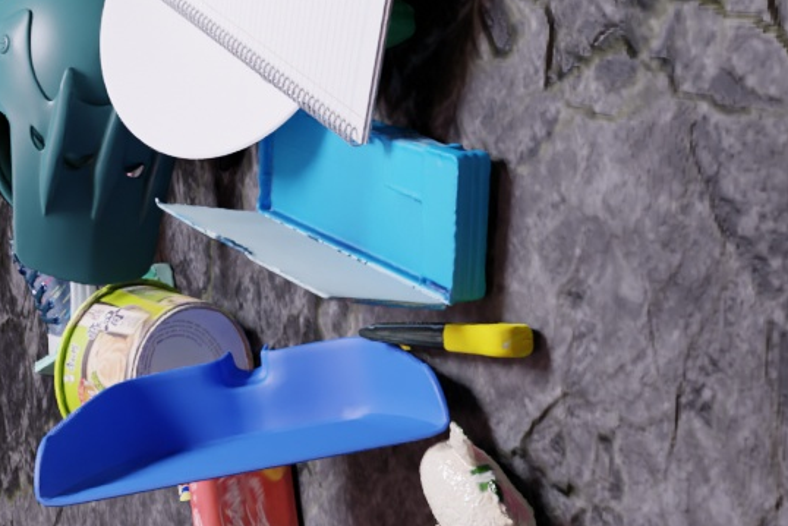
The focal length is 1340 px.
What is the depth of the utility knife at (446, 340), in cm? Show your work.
Opposite edges: (362, 337), (535, 337)
Actual size parallel to the image plane ≈ 10.4 cm
Size in the image = 535 - 362 = 173 px
Distance = focal length × actual size / size in the image = 1340 × 10.4 / 173 = 80.6 cm
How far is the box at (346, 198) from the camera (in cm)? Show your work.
Opposite edges: (161, 204), (488, 248)
Actual size parallel to the image plane ≈ 21.0 cm
Size in the image = √((488 - 161)² + (248 - 204)²) = 330 px
Distance = focal length × actual size / size in the image = 1340 × 21.0 / 330 = 85.3 cm
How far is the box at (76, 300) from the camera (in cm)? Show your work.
Opposite edges: (32, 366), (174, 271)
Actual size parallel to the image plane ≈ 15.7 cm
Size in the image = √((174 - 32)² + (366 - 271)²) = 171 px
Distance = focal length × actual size / size in the image = 1340 × 15.7 / 171 = 123.0 cm
